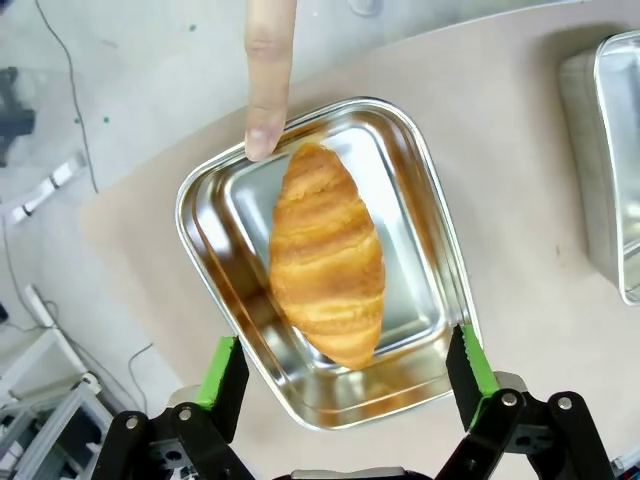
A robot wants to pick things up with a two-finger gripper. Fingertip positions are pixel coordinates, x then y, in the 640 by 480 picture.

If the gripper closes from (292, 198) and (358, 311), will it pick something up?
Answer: No

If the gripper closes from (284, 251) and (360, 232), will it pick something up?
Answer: No

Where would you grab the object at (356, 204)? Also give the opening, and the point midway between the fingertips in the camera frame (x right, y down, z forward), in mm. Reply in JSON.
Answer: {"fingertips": [[259, 244], [394, 291]], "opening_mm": 88, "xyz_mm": [5, 14, 218]}

